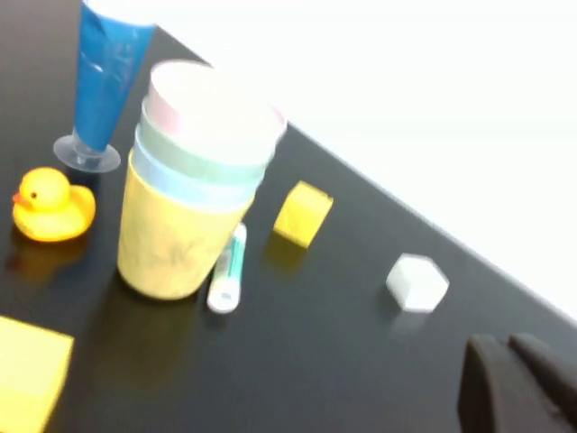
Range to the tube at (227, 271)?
about 344 millimetres

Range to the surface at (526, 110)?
about 494 millimetres

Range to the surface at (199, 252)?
about 302 millimetres

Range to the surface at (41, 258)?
about 321 millimetres

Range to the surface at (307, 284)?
about 383 millimetres

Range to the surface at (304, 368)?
about 320 millimetres

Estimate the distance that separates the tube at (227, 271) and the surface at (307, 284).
about 67 millimetres

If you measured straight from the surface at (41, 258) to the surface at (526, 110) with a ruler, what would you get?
about 417 millimetres

